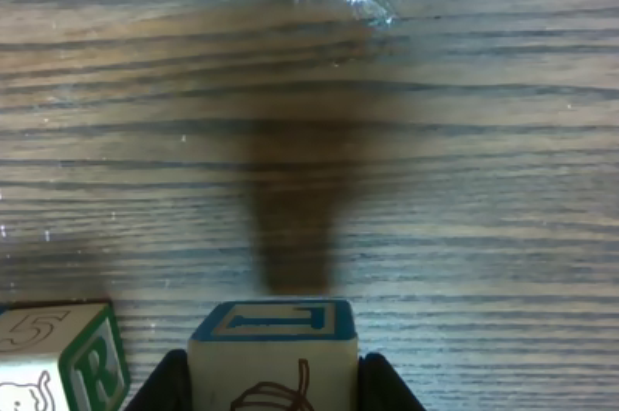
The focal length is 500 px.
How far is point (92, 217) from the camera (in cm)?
13.6
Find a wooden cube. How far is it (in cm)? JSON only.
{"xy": [271, 349], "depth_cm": 8.3}
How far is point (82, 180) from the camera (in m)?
0.133
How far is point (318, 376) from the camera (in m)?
0.083
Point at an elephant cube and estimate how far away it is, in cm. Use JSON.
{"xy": [37, 376], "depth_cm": 11.5}
